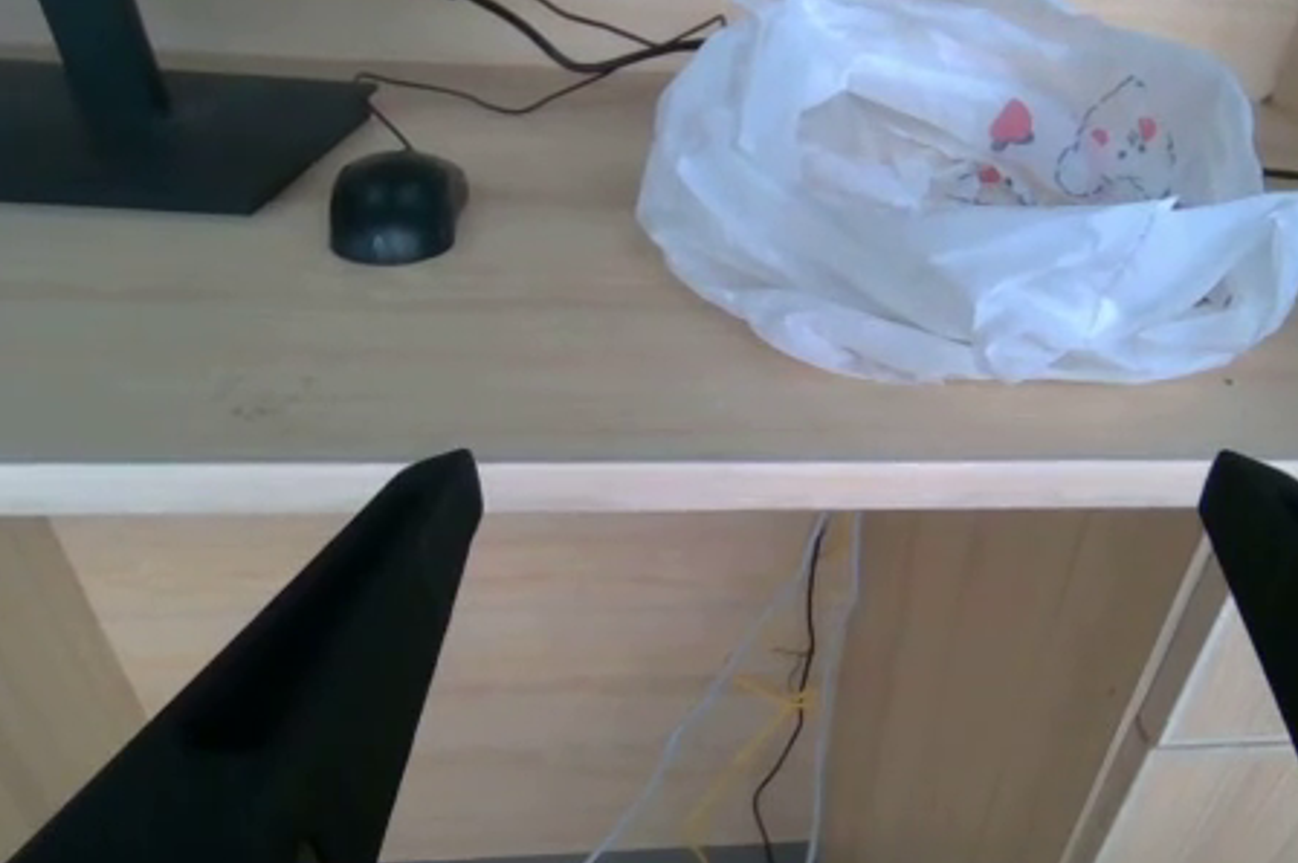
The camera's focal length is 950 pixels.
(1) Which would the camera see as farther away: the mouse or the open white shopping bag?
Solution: open white shopping bag
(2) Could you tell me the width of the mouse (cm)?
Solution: 5.3
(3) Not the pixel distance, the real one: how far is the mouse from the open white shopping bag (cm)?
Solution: 29.7
